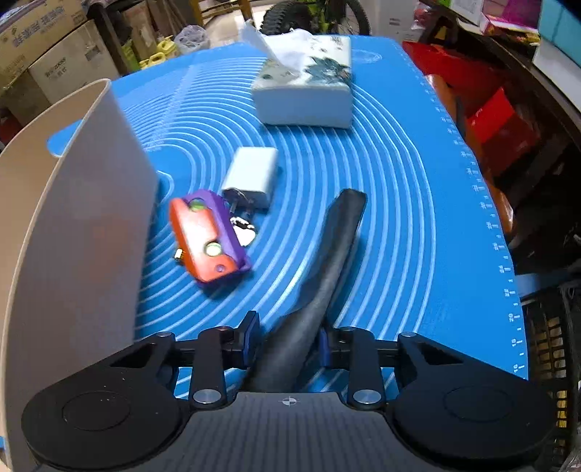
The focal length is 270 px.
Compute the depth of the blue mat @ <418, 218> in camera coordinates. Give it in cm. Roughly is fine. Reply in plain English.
The range from the camera to the blue mat @ <418, 218> is 19 cm.
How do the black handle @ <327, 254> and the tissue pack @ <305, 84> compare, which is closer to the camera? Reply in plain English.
Of the black handle @ <327, 254> and the tissue pack @ <305, 84>, the one in front from the camera's view is the black handle.
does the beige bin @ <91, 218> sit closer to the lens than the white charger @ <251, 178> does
Yes
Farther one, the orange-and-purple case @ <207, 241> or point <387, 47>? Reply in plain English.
Comparing point <387, 47> and the orange-and-purple case @ <207, 241>, the more distant object is point <387, 47>.
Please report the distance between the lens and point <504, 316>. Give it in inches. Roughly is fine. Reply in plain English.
Along the camera's viewing axis, point <504, 316> is 6 in out.
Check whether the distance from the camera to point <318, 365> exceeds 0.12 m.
Yes
